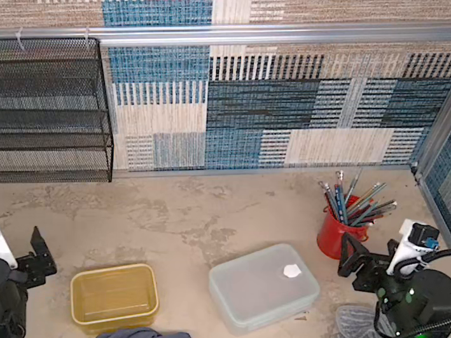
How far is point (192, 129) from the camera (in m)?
1.176
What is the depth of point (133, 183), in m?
1.216
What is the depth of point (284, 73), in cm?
106.3
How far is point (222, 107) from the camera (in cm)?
112.7
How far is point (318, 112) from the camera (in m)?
1.153
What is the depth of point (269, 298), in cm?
93.0
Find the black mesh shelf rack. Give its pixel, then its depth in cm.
(6, 109), 111.3 cm
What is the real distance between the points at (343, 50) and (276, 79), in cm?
14.8
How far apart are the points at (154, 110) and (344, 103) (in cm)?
44.5
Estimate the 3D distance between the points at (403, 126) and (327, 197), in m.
0.359
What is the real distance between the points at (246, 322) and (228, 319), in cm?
3.4
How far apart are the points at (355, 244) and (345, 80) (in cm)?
46.5
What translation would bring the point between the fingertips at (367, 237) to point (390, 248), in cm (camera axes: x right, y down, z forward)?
4.5, 2.0, 0.6
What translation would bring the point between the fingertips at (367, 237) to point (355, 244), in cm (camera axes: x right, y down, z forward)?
-4.6, 0.9, -6.9
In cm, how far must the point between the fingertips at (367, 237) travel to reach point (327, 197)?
15.3
